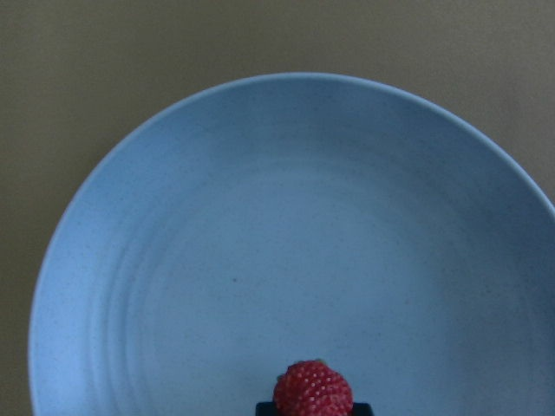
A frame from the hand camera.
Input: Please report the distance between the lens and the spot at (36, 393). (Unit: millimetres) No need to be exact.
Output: 166 mm.
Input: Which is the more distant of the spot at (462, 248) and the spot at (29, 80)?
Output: The spot at (29, 80).
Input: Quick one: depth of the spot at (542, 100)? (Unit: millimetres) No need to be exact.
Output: 170 mm.
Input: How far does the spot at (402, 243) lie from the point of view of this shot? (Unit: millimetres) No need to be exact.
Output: 173 mm.
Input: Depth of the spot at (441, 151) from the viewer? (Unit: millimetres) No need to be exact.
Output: 161 mm.
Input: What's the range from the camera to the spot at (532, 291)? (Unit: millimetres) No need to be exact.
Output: 153 mm.
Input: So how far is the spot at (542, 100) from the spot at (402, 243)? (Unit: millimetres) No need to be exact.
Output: 85 mm.
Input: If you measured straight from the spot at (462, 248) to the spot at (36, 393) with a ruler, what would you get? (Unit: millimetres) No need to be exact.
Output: 187 mm.
